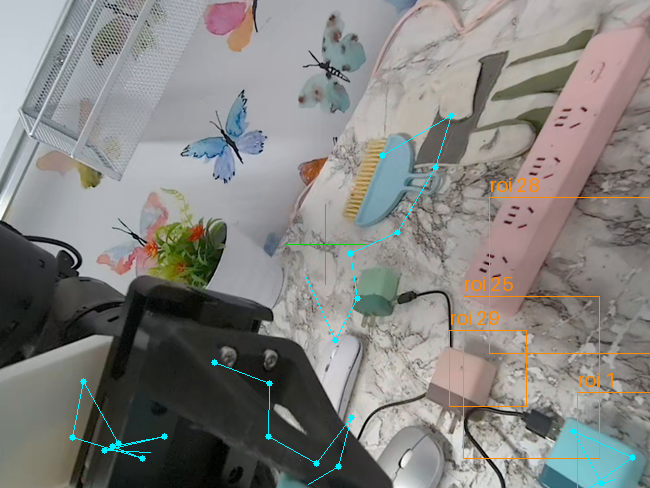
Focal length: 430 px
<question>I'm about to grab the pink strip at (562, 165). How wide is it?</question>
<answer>4.8 cm</answer>
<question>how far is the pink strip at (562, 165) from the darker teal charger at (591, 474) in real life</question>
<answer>21.0 cm</answer>
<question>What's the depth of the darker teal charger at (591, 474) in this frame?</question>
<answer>24.8 cm</answer>
